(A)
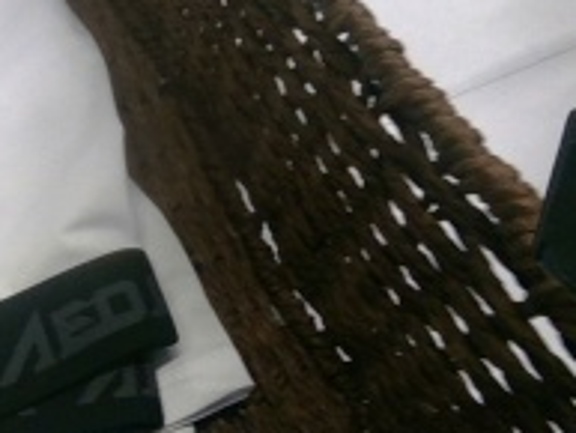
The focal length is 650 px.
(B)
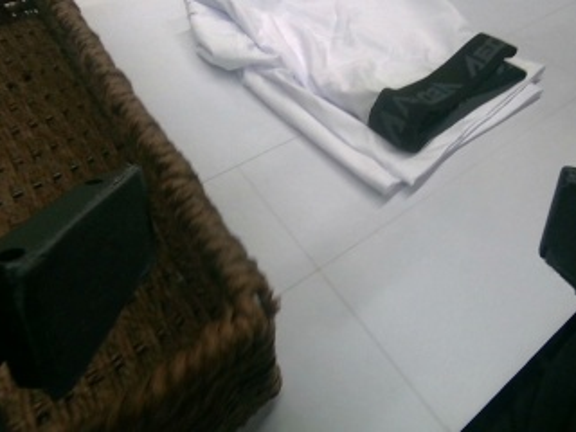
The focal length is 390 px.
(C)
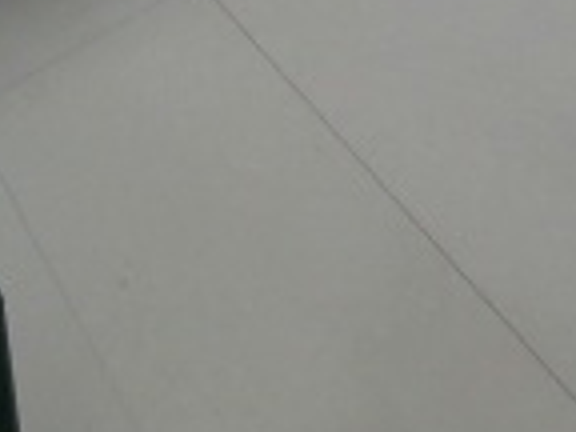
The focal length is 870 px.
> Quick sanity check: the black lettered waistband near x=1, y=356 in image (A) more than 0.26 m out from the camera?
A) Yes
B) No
B) No
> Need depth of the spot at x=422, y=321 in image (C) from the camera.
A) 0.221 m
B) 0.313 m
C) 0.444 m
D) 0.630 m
A) 0.221 m
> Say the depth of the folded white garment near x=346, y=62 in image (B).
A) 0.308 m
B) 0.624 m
A) 0.308 m
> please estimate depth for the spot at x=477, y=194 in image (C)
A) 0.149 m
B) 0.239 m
B) 0.239 m
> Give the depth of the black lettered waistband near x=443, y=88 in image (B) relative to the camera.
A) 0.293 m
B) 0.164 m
A) 0.293 m
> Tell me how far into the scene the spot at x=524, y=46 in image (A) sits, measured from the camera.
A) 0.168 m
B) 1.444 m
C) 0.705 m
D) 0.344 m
D) 0.344 m
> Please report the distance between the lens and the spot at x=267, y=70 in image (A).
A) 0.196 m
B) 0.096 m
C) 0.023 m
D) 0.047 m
A) 0.196 m
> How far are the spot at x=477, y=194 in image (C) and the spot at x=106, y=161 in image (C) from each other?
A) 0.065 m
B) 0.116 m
B) 0.116 m
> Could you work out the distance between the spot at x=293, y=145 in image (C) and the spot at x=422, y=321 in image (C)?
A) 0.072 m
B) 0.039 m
A) 0.072 m
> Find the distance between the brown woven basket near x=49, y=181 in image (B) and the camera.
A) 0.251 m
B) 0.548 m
A) 0.251 m
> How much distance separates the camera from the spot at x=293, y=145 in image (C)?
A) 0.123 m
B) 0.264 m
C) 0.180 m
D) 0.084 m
B) 0.264 m
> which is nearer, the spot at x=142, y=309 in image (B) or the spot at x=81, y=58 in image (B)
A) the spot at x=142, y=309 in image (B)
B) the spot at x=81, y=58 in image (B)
B) the spot at x=81, y=58 in image (B)
